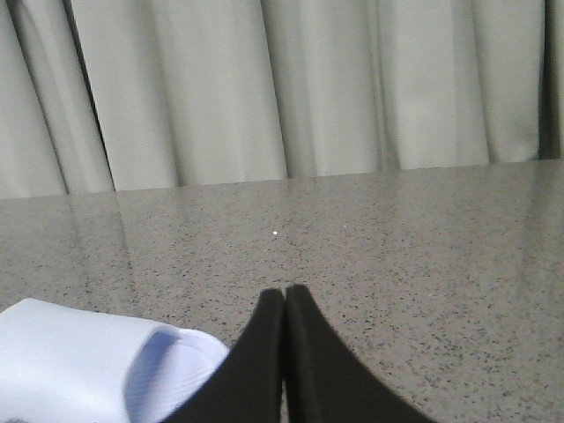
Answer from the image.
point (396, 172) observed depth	624 mm
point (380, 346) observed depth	266 mm
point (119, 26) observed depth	587 mm
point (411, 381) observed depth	238 mm
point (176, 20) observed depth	611 mm
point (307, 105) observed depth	629 mm
